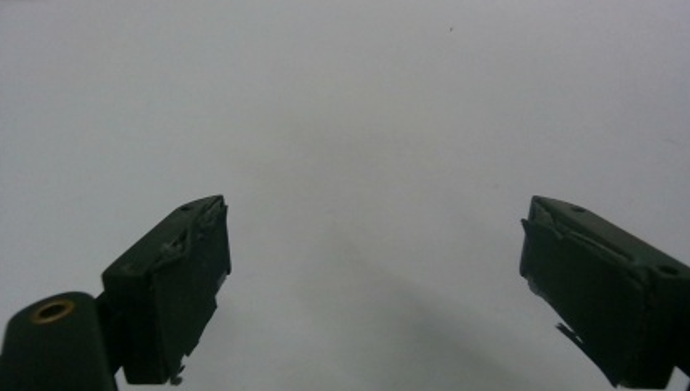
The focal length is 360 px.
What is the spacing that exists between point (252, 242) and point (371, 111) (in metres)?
0.09

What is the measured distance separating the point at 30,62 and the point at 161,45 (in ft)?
0.21

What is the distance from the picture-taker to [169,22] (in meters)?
0.20

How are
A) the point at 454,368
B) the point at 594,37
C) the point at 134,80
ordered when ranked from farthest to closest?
the point at 594,37, the point at 134,80, the point at 454,368

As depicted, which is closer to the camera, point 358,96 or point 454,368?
point 454,368

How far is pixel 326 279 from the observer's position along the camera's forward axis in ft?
0.44

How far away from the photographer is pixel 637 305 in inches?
2.41

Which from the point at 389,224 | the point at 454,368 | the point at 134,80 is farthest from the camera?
the point at 134,80

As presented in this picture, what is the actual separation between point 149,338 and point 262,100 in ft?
0.44

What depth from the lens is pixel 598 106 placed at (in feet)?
0.62

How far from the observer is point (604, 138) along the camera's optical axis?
7.07 inches

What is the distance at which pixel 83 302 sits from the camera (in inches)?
2.40

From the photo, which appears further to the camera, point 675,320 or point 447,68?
point 447,68

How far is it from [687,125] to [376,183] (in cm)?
17.1

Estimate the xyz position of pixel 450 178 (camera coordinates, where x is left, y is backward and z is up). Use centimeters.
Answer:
(-4.7, -16.1, 0.8)

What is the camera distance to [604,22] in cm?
23.0

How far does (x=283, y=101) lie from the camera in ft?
0.58

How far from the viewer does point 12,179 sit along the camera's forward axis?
0.15m

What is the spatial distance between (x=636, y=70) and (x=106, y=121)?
285mm

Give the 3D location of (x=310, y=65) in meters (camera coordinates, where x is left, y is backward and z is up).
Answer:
(0.019, -0.192, 0.070)

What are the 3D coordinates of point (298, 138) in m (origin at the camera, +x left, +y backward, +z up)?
(0.021, -0.167, 0.026)

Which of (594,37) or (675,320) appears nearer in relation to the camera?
(675,320)

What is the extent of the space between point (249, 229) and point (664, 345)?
123 mm
